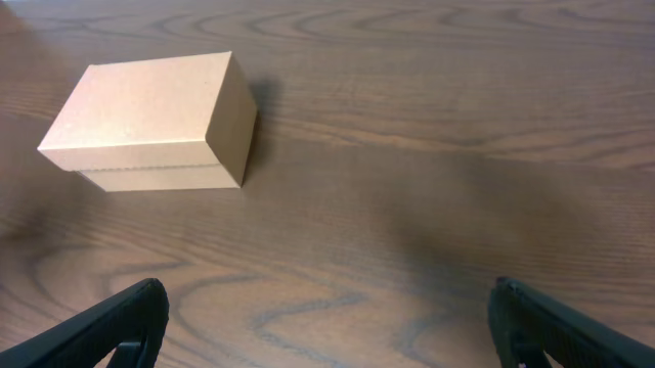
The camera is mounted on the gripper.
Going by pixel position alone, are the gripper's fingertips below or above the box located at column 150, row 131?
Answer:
below
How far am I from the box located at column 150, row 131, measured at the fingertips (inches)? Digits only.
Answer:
12.2
